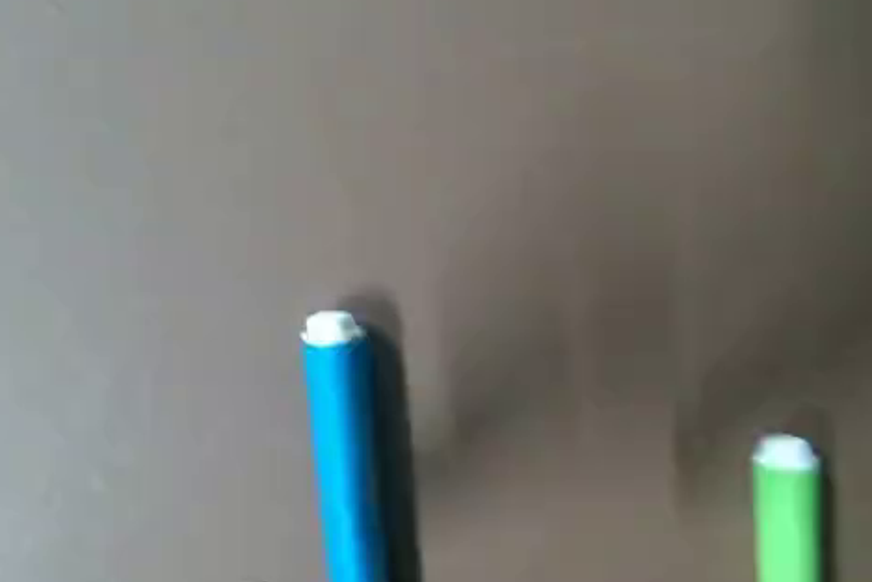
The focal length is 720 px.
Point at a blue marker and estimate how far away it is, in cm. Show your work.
Location: (348, 502)
Edges: (326, 559), (383, 553)
Size in the image = √((383 − 326)² + (559 − 553)²) = 57 px
Real size ≈ 1.5 cm
Distance from the camera = focal length × real size / size in the image = 720 × 1.5 / 57 = 18.9 cm
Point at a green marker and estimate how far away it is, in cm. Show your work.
Location: (789, 579)
Edges: (757, 569), (820, 568)
Size in the image = √((820 − 757)² + (569 − 568)²) = 63 px
Real size ≈ 1.6 cm
Distance from the camera = focal length × real size / size in the image = 720 × 1.6 / 63 = 18.3 cm
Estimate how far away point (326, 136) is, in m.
0.18
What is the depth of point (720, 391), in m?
0.19
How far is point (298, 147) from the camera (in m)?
0.17
